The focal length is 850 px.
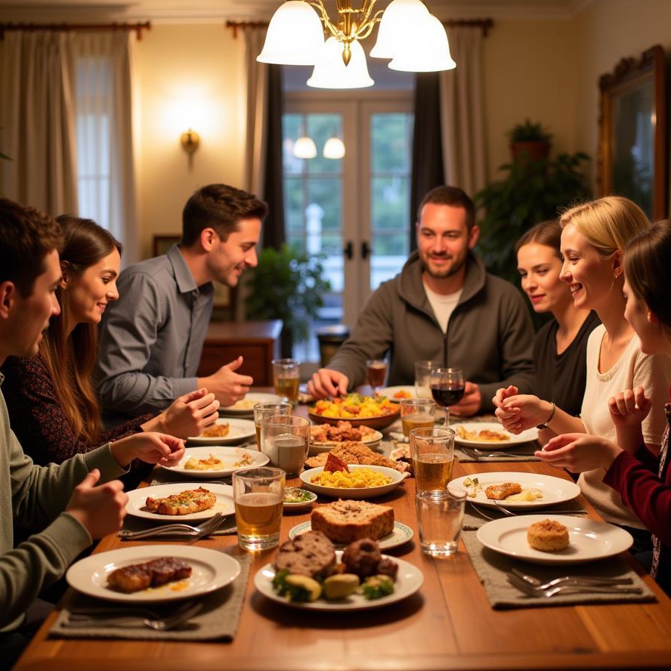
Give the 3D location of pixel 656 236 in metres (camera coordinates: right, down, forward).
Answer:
(0.59, -0.18, 1.57)

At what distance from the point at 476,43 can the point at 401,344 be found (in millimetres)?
3855

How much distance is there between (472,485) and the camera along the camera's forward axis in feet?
5.99

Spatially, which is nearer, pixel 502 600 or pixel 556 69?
pixel 502 600

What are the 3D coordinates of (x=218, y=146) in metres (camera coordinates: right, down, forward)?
(-0.92, -1.48, 6.70)

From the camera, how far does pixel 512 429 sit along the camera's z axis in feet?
6.69

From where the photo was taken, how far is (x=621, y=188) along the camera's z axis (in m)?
5.42

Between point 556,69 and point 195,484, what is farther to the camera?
point 556,69

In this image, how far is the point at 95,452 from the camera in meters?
1.81

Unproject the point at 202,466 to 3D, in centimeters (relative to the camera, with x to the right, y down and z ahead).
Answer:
(-31, 31, 199)

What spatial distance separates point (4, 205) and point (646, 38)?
15.1ft

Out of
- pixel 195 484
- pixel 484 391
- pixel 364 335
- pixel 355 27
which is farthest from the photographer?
pixel 364 335

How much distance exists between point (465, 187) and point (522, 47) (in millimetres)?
1168

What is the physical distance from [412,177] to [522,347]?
3816 mm

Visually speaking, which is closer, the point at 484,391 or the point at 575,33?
the point at 484,391

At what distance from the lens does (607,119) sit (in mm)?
5679

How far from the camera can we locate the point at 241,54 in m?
6.54

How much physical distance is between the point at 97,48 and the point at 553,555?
6.17 metres

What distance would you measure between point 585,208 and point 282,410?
38.2 inches

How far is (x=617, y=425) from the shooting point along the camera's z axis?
6.03ft

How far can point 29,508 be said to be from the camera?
174 cm

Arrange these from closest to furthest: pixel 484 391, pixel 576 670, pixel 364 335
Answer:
pixel 576 670
pixel 484 391
pixel 364 335

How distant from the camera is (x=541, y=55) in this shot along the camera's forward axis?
659 centimetres
